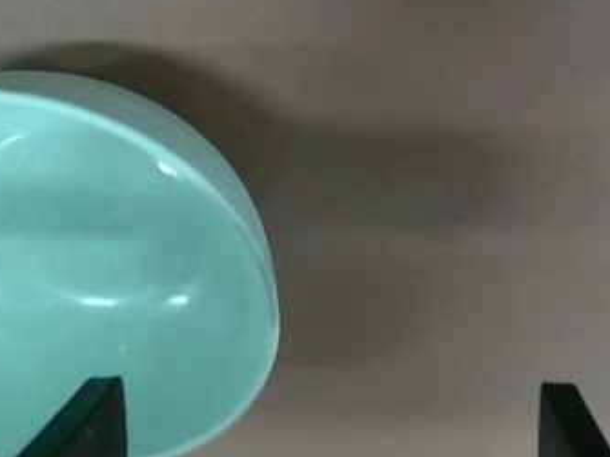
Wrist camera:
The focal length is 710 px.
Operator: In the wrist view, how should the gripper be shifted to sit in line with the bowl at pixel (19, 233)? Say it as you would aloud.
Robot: Left: eleven centimetres, up: two centimetres.
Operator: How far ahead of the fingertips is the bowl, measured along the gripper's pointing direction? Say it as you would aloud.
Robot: Eight centimetres.
